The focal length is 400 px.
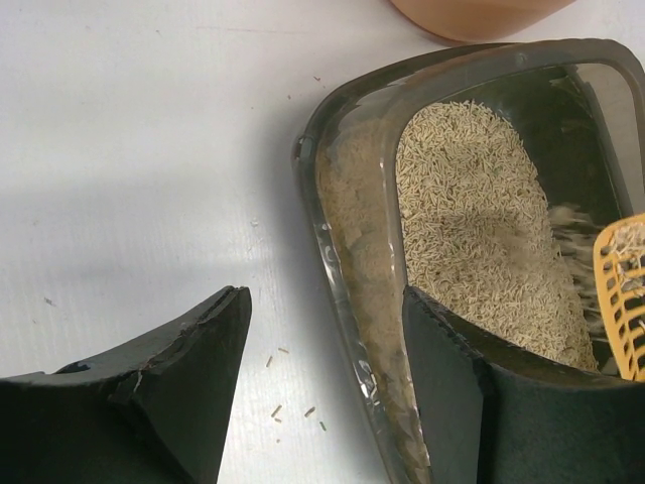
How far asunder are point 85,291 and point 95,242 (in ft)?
0.10

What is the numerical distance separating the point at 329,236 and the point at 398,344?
0.07 meters

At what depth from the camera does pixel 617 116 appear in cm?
26.8

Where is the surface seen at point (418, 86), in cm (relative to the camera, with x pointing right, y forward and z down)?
(4.8, 19.5, -7.9)

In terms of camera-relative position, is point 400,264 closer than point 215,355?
No

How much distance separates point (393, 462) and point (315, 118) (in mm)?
211

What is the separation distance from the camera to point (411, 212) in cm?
30.7

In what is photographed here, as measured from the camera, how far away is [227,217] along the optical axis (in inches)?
10.73

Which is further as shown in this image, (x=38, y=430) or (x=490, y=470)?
(x=490, y=470)

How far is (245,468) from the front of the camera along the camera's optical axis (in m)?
0.27

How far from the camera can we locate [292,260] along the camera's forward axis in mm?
288

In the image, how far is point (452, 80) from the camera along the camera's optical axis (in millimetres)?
201

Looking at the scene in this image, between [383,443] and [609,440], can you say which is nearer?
[609,440]

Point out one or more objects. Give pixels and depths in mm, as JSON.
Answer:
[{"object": "box wall", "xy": [338, 262], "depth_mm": 227}, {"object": "scoop", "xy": [627, 292], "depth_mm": 202}]

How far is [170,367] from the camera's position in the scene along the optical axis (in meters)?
0.08

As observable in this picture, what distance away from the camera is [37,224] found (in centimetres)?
23.5

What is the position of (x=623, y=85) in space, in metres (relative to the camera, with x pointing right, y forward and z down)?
(0.195, 0.254, -0.104)
